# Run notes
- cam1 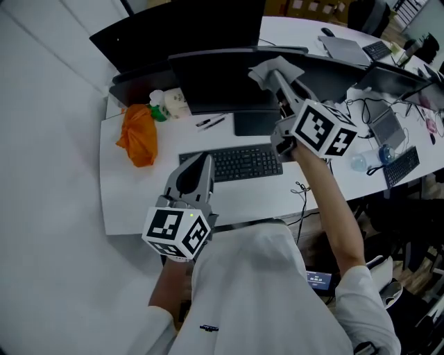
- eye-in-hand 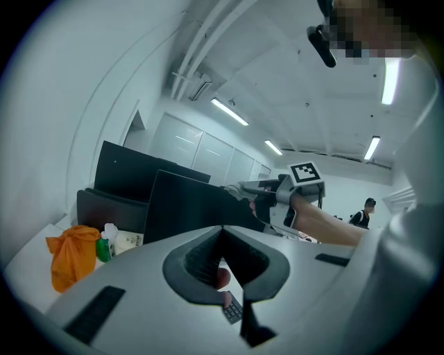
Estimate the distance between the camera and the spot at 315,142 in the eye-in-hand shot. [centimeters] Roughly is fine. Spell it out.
Three hundred nineteen centimetres
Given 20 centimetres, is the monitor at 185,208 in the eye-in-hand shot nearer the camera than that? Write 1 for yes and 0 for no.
0
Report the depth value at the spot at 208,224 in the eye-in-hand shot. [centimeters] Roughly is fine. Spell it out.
Thirty-five centimetres
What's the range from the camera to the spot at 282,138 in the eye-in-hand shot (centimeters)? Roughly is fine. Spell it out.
Three hundred ninety-six centimetres
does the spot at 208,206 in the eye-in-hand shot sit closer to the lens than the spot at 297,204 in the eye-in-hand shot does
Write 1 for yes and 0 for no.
0
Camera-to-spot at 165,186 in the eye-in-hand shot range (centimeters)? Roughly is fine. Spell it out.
Twenty-eight centimetres
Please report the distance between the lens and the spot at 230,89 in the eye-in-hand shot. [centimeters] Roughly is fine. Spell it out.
Two hundred forty-four centimetres
